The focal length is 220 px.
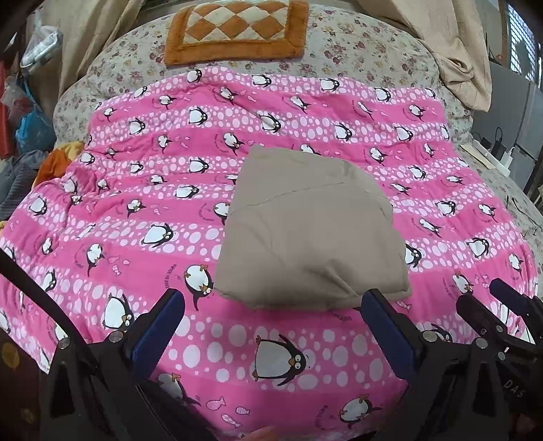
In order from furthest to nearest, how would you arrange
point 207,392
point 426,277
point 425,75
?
point 425,75 → point 426,277 → point 207,392

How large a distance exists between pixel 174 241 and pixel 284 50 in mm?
531

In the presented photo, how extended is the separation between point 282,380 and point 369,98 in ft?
2.052

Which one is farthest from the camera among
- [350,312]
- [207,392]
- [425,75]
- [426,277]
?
[425,75]

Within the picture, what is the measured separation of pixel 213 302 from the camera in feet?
0.716

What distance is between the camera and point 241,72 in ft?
1.558

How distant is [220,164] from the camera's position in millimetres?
497

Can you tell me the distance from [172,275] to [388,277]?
0.247 m

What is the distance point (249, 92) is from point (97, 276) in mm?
489

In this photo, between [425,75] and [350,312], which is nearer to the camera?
[350,312]

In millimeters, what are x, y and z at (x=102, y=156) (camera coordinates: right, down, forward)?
(-476, -184, 454)

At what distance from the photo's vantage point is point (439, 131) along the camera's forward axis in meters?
0.463

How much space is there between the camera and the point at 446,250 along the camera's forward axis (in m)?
0.268

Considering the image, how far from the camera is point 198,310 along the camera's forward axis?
0.210m

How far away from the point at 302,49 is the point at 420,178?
0.461m

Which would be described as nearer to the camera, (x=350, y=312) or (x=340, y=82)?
(x=350, y=312)

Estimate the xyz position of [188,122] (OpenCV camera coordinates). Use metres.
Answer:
(-0.206, -0.246, 0.473)

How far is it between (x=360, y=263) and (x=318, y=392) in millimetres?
134

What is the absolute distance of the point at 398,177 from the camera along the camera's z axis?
0.467 meters

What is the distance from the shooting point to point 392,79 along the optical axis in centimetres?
48.0

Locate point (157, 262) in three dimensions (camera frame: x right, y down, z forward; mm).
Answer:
(-150, 54, 252)

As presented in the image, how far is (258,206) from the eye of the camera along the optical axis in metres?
0.269

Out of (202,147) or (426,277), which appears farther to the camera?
(202,147)
